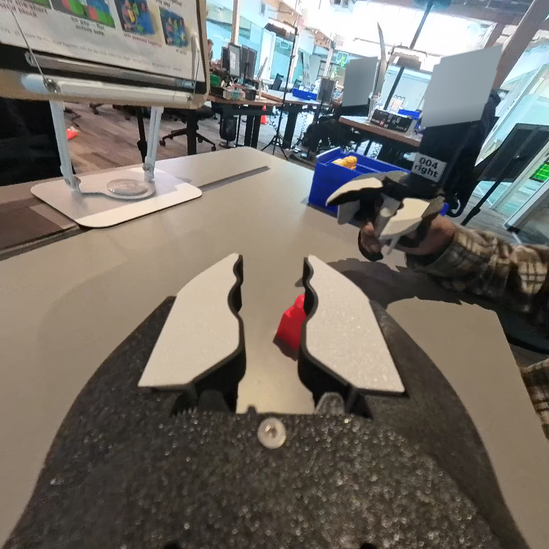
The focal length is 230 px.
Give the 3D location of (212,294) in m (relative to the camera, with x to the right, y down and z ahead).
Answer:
(-0.025, 0.008, 0.094)

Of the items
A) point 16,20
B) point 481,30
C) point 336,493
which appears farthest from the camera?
point 481,30

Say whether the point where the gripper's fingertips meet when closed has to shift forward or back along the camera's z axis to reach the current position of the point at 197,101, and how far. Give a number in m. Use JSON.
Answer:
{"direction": "forward", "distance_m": 0.268}

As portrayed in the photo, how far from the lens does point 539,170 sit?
3.580 metres

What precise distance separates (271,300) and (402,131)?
204.2 centimetres

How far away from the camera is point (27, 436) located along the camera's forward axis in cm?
15.3

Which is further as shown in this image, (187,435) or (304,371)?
(304,371)

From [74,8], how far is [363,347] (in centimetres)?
42.2

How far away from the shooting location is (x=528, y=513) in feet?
0.593

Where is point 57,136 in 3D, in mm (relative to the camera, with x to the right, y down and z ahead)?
(-290, -185, 309)

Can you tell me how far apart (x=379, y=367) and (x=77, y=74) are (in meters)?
0.410

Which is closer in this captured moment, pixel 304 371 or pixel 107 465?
pixel 107 465

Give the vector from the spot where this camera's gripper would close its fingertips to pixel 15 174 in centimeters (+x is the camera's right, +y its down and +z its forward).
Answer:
(-96.6, -36.3, 71.5)

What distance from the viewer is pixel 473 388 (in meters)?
0.258

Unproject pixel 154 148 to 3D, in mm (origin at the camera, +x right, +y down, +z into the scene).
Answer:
(-224, -236, 430)

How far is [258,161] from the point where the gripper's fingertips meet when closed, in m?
0.696

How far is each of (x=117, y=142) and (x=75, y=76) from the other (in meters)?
3.170

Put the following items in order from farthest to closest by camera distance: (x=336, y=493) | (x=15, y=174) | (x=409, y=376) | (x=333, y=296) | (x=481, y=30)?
(x=481, y=30), (x=15, y=174), (x=333, y=296), (x=409, y=376), (x=336, y=493)

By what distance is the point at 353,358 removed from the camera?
7.0 centimetres

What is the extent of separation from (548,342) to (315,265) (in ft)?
1.939

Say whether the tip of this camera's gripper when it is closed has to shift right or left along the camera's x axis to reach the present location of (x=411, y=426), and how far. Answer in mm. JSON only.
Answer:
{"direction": "right", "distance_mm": 33}

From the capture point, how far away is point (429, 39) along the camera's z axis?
14.820ft

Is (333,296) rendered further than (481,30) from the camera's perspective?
No

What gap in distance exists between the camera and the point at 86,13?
0.823ft

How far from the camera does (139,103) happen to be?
0.328 m

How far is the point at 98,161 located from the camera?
2.195 metres

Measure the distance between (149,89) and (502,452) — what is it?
1.935 feet
